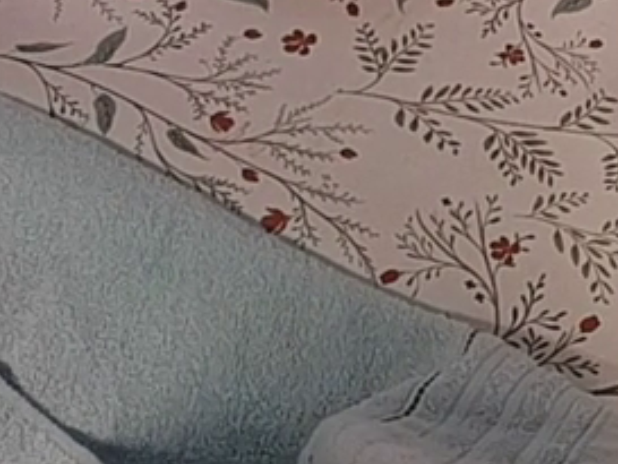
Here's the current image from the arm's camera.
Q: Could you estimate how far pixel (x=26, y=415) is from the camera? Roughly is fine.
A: 26 cm.
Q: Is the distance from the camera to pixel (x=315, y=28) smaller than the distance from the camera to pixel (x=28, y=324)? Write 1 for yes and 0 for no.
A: 0
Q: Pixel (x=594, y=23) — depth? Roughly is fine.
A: 39 cm.
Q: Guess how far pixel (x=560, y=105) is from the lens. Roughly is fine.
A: 36 cm.
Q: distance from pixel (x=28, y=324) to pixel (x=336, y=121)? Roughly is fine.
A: 16 cm.
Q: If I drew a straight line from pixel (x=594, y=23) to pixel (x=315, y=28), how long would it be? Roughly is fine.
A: 15 cm.
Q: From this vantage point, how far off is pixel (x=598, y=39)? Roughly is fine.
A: 38 cm.
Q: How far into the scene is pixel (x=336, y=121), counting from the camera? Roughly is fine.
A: 35 cm.
